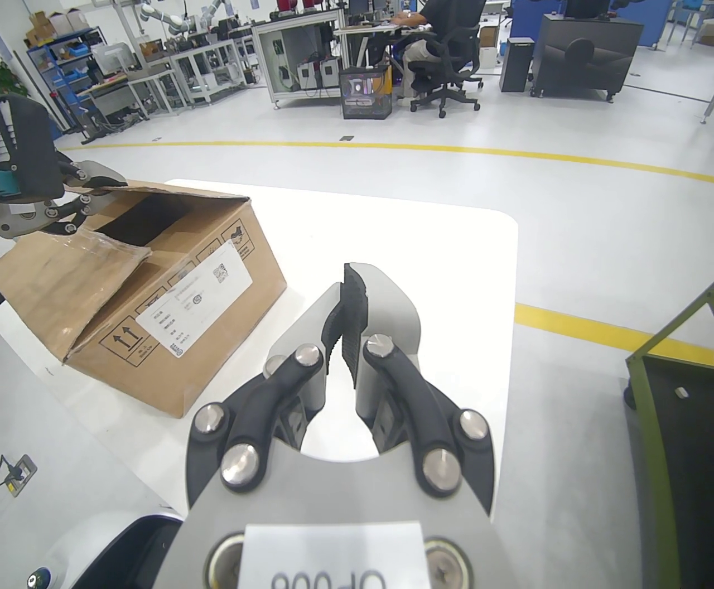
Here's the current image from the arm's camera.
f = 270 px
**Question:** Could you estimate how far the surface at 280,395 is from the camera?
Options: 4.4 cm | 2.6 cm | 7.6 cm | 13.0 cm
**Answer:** 7.6 cm

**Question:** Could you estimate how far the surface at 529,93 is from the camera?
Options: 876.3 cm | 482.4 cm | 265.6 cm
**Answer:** 265.6 cm

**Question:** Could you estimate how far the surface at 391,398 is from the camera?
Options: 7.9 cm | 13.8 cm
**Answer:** 7.9 cm

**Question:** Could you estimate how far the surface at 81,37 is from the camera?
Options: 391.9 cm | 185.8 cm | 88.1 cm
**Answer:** 391.9 cm

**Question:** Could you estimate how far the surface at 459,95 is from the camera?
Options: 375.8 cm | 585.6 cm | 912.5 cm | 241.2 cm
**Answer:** 241.2 cm

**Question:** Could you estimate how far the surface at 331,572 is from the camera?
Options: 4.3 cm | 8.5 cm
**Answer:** 4.3 cm

